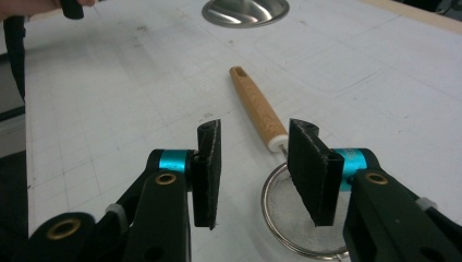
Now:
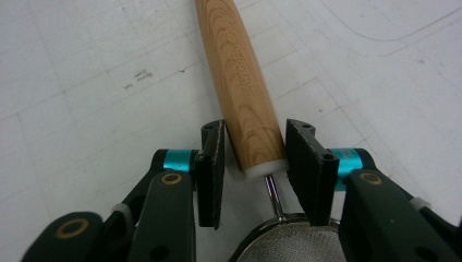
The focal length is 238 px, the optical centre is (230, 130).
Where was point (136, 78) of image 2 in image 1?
[204, 116]
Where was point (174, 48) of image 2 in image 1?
[223, 103]
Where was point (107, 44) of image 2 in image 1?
[187, 103]
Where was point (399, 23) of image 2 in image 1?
[340, 83]
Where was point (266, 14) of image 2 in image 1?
[269, 85]
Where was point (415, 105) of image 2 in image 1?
[355, 117]
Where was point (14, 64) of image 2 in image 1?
[139, 116]
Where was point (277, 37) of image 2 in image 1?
[276, 94]
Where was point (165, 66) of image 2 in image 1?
[219, 110]
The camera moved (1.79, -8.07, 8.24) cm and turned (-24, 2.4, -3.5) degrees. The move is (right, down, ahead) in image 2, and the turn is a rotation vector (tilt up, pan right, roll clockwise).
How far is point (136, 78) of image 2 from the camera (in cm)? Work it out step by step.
In image 1: (204, 116)
Lens distortion: small
Corrected for the turn = (204, 116) rotated by (24, -2.4, 3.5) degrees = (194, 4)
Disparity in y = 4 - 78 = -74 px
Pixels from centre = 4 - 130 = -126 px
Depth = (focal length * move down - pixels from centre * move ahead) / disparity = (238 * (-8.07) - (-126) * 8.24) / (-74) = (-1920.66 - (-1038.24)) / (-74) = -882.42 / (-74) = 11.9 cm
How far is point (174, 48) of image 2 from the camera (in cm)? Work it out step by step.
In image 1: (223, 103)
Lens distortion: small
Corrected for the turn = (223, 103) rotated by (24, -2.4, 3.5) degrees = (216, -11)
Disparity in y = -11 - 48 = -59 px
Pixels from centre = -11 - 130 = -141 px
Depth = (focal length * move down - pixels from centre * move ahead) / disparity = (238 * (-8.07) - (-141) * 8.24) / (-59) = (-1920.66 - (-1161.84)) / (-59) = -758.82 / (-59) = 12.9 cm
